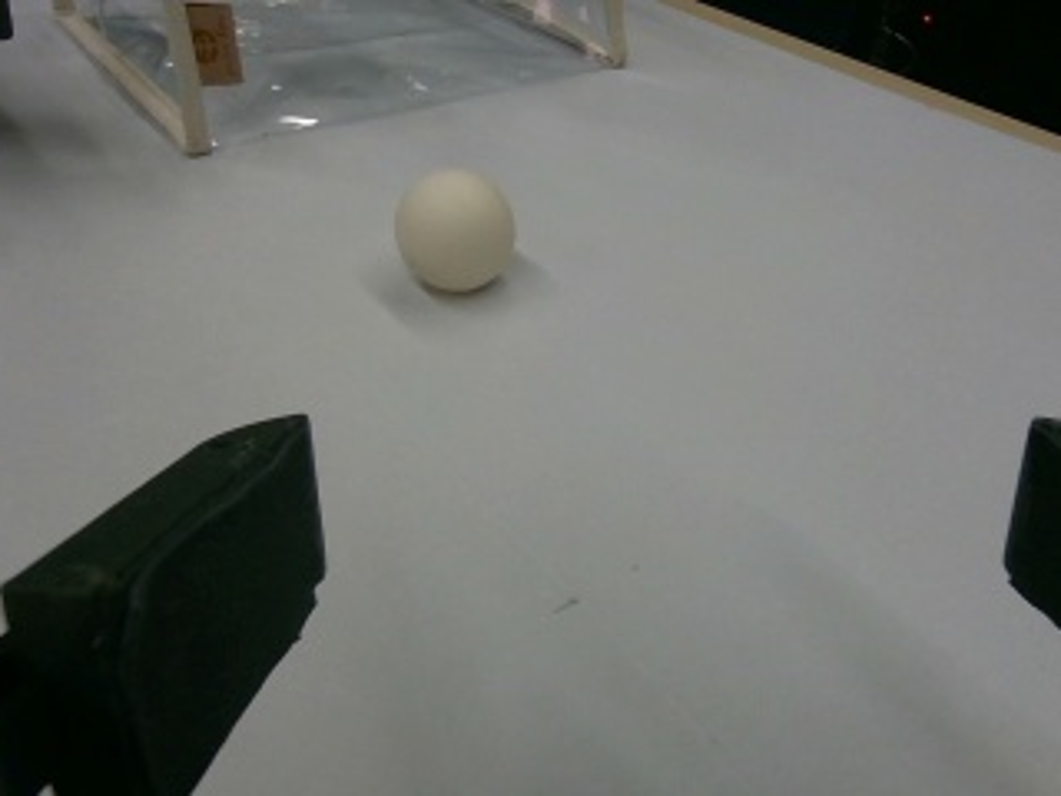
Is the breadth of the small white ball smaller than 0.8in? Nope
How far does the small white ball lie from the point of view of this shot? Around 9.0in
